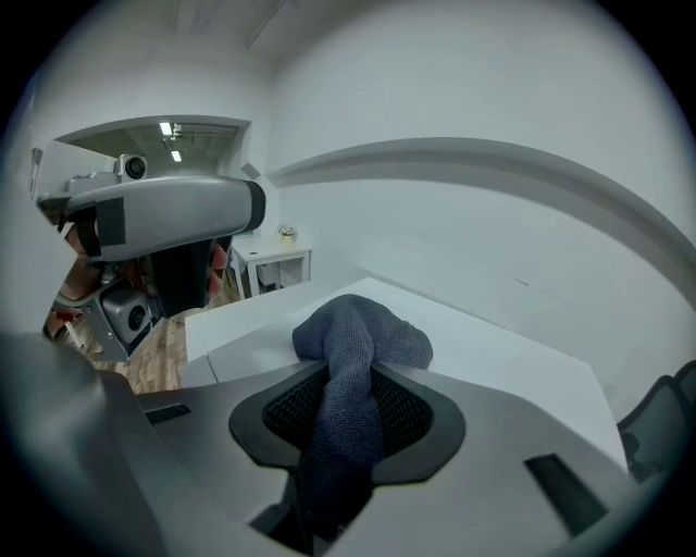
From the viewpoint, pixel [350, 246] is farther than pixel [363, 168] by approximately 245 millimetres.
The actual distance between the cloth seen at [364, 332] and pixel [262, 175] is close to 2134 millimetres.
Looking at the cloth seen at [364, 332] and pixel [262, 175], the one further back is pixel [262, 175].
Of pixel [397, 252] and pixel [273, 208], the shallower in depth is pixel [397, 252].
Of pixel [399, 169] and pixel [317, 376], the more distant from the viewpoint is pixel [399, 169].
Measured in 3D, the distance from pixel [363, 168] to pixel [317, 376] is 1118 millimetres.
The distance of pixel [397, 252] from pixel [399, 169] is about 464 millimetres.
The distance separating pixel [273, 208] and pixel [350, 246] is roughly 1236 millimetres.
